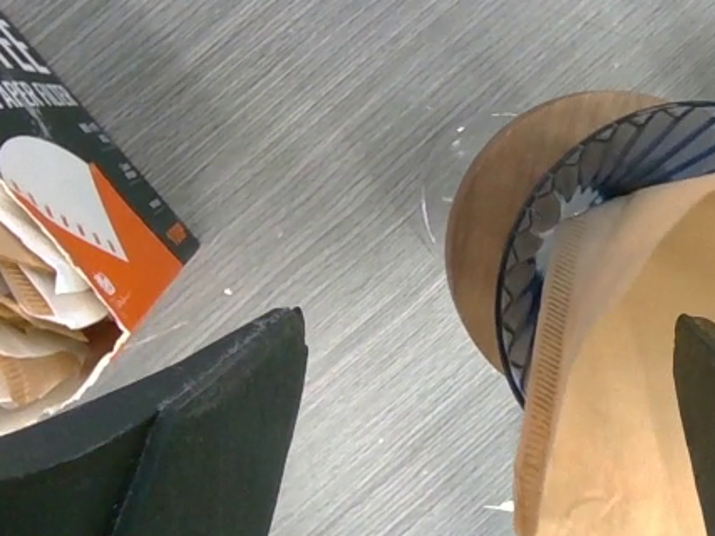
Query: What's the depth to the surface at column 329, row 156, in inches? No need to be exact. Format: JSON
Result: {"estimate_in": 14}
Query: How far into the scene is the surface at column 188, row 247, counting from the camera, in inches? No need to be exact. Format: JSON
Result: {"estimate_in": 13}
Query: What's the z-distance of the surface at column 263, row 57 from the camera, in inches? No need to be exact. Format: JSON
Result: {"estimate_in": 13}
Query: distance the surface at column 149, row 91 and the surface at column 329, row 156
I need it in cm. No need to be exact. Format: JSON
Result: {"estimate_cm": 8}
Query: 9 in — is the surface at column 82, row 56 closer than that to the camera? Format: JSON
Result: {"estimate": false}
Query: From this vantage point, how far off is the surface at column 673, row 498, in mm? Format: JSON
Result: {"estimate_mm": 151}
